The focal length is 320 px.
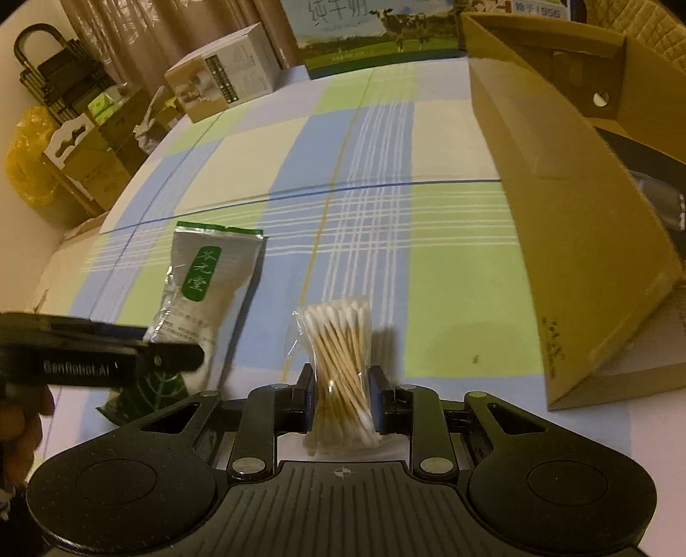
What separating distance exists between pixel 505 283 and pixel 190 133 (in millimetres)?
572

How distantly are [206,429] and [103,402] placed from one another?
0.847ft

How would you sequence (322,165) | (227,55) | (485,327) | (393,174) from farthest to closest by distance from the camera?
(227,55), (322,165), (393,174), (485,327)

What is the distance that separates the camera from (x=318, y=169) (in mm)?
311

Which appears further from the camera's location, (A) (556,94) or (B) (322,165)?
(B) (322,165)

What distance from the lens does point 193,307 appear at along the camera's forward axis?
209mm

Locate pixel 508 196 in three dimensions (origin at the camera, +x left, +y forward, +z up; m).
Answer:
(-0.131, 0.220, 0.078)

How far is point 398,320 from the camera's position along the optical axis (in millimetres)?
200

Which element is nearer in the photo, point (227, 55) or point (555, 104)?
point (555, 104)

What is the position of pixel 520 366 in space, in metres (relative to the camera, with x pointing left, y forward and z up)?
(-0.102, 0.162, -0.041)

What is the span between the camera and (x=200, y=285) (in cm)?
21.6

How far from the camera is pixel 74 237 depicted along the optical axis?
1.095 metres

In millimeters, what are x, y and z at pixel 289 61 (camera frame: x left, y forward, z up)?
(234, 1140, 1045)

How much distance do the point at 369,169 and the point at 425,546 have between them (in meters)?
0.299

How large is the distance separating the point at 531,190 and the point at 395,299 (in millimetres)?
111

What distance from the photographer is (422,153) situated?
28.5 centimetres

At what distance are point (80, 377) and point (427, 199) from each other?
0.263m

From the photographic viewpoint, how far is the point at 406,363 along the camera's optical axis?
0.184m

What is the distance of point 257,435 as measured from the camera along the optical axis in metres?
0.067

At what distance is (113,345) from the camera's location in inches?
4.87

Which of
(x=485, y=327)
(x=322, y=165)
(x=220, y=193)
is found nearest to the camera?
(x=485, y=327)

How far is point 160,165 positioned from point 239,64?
22.4cm

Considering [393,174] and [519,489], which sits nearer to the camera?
[519,489]
